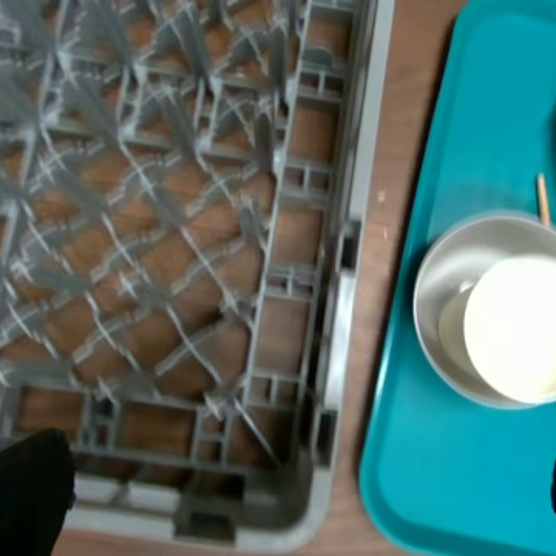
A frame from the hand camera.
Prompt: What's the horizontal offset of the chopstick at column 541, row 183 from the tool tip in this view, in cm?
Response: Should be 16.7 cm to the right.

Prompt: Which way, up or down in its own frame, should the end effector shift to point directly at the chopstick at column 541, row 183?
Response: For pointing at the chopstick at column 541, row 183, the required vertical shift in the gripper frame is down.

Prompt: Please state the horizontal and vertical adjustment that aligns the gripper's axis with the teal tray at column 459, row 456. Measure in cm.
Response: The sideways and vertical offset from the gripper's axis to the teal tray at column 459, row 456 is 9.9 cm to the right and 18.6 cm down.

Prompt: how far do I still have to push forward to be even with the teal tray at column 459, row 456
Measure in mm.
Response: Approx. 183 mm.

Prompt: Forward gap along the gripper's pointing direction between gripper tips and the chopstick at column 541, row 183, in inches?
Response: Something like 11.4 in.

